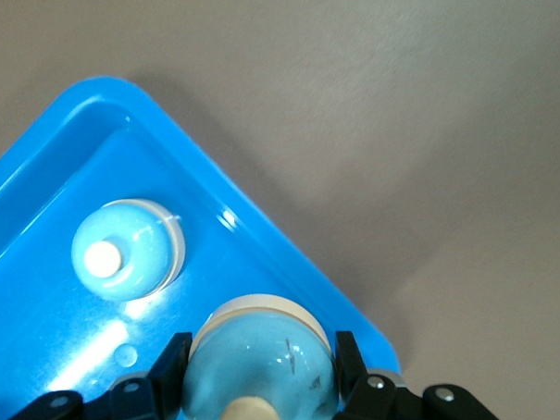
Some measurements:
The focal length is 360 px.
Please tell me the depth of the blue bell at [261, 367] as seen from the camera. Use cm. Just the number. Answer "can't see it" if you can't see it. 11.8
